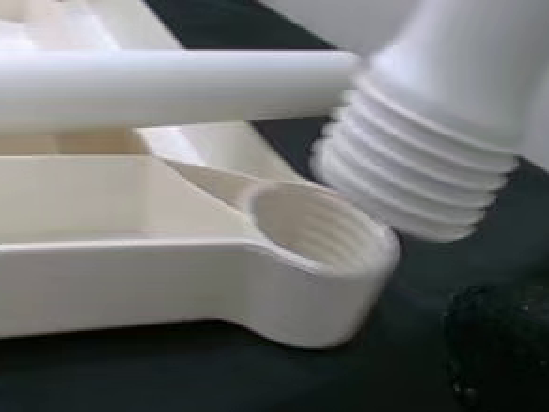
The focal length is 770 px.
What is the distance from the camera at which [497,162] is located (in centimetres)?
19.6

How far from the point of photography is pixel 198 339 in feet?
0.703

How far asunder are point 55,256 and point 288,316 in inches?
2.68

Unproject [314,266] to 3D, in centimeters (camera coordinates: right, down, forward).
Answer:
(1.0, 1.6, 20.2)

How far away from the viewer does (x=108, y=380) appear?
19.2cm

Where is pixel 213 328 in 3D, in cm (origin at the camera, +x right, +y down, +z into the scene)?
(-1.8, 3.5, 21.9)

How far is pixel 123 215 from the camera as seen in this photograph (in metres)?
0.229

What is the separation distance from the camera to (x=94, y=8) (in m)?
0.417

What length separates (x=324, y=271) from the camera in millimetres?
202

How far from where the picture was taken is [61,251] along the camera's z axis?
178 mm

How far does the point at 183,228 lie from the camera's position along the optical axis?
0.223m

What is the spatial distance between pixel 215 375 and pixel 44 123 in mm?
87

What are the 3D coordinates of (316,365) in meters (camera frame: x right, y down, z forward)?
(0.012, 0.046, 0.220)

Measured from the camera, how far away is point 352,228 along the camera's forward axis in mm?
220
